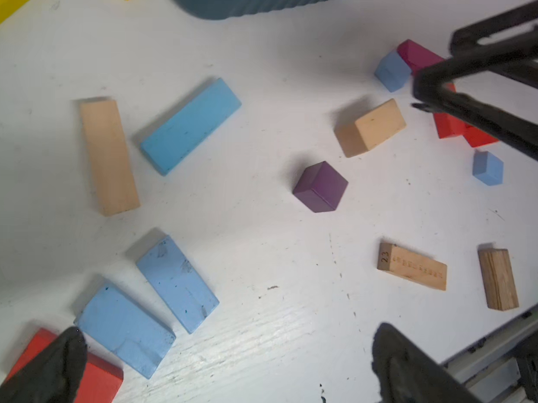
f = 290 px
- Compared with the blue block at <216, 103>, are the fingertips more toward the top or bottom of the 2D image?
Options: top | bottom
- bottom
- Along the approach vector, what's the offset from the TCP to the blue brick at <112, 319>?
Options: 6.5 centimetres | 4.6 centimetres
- 6.5 centimetres
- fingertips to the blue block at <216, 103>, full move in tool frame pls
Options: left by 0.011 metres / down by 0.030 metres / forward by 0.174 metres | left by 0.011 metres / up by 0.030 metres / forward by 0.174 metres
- left by 0.011 metres / up by 0.030 metres / forward by 0.174 metres
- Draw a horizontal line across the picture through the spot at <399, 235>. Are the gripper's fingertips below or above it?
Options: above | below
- below
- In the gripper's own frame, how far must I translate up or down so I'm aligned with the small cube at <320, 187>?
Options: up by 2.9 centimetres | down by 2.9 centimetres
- down by 2.9 centimetres
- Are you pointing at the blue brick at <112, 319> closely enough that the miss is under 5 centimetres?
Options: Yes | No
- No
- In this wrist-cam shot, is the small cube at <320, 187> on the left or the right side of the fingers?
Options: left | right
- right
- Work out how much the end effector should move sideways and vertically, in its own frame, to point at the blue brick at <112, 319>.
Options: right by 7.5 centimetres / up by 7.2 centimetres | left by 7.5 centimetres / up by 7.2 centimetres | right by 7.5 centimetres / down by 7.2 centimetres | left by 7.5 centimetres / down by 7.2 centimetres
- left by 7.5 centimetres / down by 7.2 centimetres
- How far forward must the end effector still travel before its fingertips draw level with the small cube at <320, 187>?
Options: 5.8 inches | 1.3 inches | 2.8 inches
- 5.8 inches
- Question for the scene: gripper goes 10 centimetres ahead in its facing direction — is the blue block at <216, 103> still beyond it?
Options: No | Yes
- Yes
